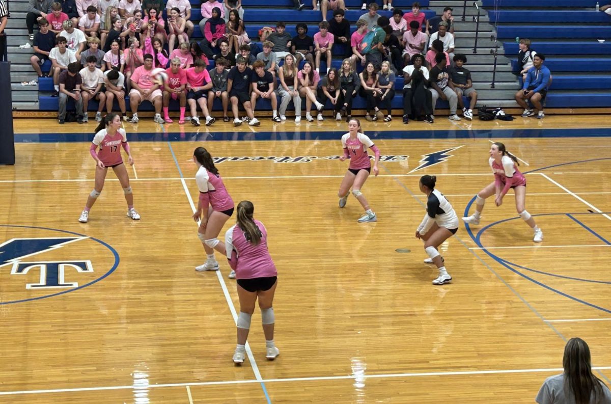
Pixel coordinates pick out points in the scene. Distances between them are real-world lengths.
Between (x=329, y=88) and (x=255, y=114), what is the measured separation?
2.02 metres

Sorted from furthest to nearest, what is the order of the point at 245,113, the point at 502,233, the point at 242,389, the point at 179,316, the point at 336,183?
the point at 245,113, the point at 336,183, the point at 502,233, the point at 179,316, the point at 242,389

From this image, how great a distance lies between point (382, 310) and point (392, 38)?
44.6ft

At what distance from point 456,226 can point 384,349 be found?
2593 millimetres

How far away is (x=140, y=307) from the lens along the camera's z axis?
33.9 feet

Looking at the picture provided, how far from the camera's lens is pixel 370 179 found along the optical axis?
16.3 metres

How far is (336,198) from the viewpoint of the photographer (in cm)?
1512

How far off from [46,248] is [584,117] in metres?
15.9

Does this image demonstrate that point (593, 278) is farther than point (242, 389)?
Yes

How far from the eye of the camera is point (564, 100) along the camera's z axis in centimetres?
2308

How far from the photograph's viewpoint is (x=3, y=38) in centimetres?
1645

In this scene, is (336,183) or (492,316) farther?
(336,183)

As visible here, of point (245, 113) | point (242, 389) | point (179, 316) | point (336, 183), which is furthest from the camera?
point (245, 113)

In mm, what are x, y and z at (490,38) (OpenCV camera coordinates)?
(5418, -4783, 24641)

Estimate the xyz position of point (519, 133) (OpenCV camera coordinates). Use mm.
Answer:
(5233, -1680, 20516)

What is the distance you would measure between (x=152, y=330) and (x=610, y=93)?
1783 cm

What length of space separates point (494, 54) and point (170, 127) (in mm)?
9205

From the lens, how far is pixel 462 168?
17141 millimetres

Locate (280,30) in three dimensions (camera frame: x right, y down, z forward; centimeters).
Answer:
(-65, -451, 2214)

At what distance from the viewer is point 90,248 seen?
1227cm

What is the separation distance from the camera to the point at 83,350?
359 inches

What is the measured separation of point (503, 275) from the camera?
11.6 metres

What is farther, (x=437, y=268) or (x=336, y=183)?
(x=336, y=183)
